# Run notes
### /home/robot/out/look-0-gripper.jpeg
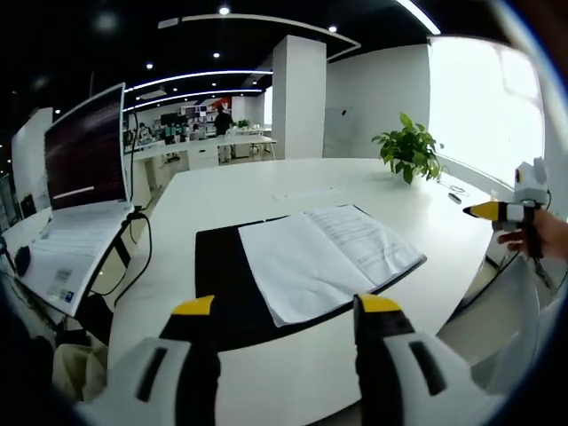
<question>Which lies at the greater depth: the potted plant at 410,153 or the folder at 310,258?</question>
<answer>the potted plant</answer>
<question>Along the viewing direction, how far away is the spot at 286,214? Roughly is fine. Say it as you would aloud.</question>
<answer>fifty-three centimetres</answer>
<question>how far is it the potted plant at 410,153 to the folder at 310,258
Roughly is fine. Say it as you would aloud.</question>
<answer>seventy-nine centimetres</answer>
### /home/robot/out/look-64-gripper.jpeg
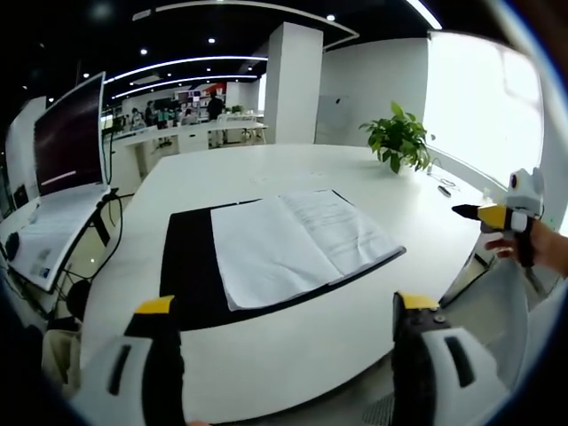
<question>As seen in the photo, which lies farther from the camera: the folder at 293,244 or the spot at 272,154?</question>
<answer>the spot at 272,154</answer>
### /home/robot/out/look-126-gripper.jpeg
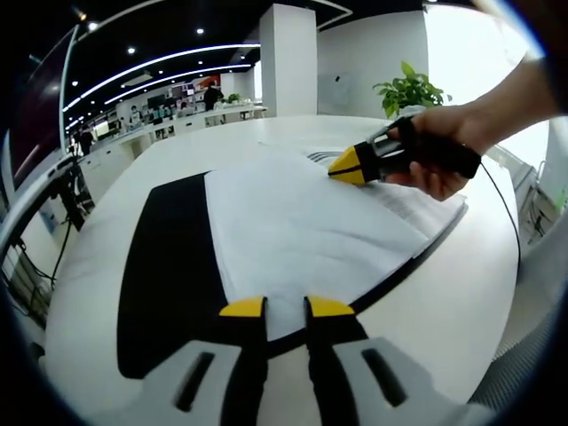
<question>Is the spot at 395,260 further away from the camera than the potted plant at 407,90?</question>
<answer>no</answer>
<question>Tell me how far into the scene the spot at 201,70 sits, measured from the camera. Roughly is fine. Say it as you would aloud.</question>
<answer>four hundred fifty-two centimetres</answer>
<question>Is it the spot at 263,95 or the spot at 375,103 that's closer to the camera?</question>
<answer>the spot at 375,103</answer>
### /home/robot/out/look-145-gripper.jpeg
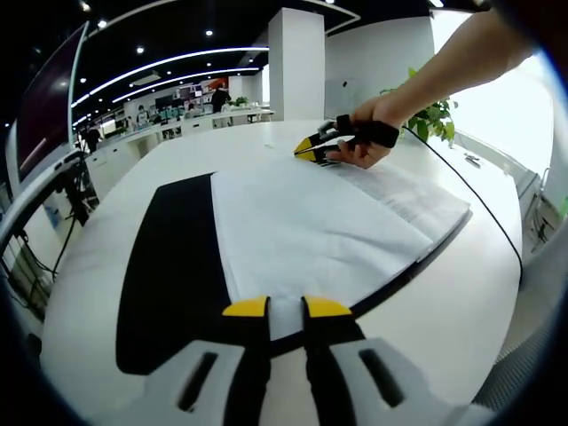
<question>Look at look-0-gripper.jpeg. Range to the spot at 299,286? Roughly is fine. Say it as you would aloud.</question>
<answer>thirty centimetres</answer>
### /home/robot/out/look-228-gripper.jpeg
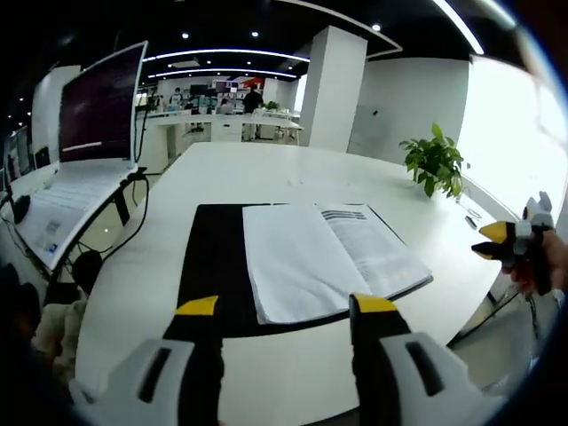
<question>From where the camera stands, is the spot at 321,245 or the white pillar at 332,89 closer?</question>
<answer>the spot at 321,245</answer>
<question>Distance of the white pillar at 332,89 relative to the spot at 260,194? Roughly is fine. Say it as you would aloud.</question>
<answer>two hundred seventy-four centimetres</answer>
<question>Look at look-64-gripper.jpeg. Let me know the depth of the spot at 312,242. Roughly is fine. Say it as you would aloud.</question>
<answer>thirty-six centimetres</answer>
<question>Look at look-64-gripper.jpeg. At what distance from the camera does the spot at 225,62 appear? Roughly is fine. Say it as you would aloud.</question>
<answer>four hundred forty-one centimetres</answer>
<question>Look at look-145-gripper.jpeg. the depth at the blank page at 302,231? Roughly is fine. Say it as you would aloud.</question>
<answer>eighteen centimetres</answer>
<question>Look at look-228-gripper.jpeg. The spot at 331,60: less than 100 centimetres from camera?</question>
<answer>no</answer>
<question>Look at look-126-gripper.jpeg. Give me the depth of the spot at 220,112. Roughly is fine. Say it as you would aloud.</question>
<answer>two hundred fifteen centimetres</answer>
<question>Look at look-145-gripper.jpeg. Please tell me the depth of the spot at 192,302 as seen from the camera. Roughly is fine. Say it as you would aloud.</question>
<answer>twelve centimetres</answer>
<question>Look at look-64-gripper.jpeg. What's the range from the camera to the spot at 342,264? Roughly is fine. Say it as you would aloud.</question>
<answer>thirty-one centimetres</answer>
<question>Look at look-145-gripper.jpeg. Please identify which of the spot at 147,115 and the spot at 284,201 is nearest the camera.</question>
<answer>the spot at 284,201</answer>
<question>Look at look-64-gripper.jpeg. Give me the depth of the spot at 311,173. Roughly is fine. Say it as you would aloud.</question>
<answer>seventy-three centimetres</answer>
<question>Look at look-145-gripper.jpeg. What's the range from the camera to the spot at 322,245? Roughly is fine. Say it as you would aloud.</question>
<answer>sixteen centimetres</answer>
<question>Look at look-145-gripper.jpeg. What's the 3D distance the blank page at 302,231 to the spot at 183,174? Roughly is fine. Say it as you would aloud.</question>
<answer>twenty-nine centimetres</answer>
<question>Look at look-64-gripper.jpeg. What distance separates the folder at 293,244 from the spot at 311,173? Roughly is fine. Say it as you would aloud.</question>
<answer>forty-four centimetres</answer>
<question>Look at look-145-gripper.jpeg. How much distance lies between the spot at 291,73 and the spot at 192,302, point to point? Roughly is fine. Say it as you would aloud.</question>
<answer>three hundred centimetres</answer>
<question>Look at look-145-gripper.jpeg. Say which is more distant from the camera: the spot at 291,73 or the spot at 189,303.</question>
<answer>the spot at 291,73</answer>
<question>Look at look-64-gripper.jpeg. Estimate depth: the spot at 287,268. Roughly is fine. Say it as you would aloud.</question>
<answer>thirty centimetres</answer>
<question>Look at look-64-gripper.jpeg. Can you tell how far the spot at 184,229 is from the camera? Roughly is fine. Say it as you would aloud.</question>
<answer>thirty-eight centimetres</answer>
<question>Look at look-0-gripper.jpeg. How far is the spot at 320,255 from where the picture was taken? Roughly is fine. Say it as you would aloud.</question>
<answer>thirty-seven centimetres</answer>
